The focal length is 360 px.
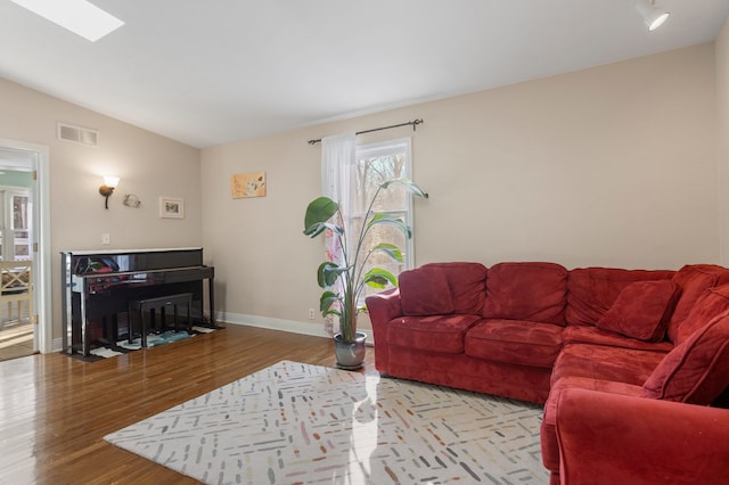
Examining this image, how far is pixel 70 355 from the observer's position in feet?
12.1

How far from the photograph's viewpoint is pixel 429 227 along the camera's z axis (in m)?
3.68

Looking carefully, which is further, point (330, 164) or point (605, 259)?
point (330, 164)

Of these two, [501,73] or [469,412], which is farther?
[501,73]

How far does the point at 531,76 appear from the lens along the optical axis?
125 inches

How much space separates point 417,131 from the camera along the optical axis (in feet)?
12.3

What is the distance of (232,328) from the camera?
4758 millimetres

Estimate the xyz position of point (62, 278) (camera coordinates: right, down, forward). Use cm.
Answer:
(-329, 39, 387)

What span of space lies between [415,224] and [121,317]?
140 inches

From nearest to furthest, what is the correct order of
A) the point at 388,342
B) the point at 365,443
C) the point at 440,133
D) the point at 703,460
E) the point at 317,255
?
the point at 703,460, the point at 365,443, the point at 388,342, the point at 440,133, the point at 317,255

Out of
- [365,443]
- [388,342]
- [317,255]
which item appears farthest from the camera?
[317,255]

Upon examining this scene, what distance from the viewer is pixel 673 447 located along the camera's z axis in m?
0.98

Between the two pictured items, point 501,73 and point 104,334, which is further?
point 104,334

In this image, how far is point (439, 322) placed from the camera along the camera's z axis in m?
2.79

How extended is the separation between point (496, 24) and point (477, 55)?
1.18 feet

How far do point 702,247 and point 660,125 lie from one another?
38.8 inches

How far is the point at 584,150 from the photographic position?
3025 millimetres

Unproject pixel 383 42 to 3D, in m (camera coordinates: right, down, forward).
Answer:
(0.15, -1.55, 2.76)

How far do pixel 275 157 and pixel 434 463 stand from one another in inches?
156

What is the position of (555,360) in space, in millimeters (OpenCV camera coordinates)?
(1220, 754, 2277)

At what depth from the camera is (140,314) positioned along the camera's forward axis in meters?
4.25

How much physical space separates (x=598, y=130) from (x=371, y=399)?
285 cm

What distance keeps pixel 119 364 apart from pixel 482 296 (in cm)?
345
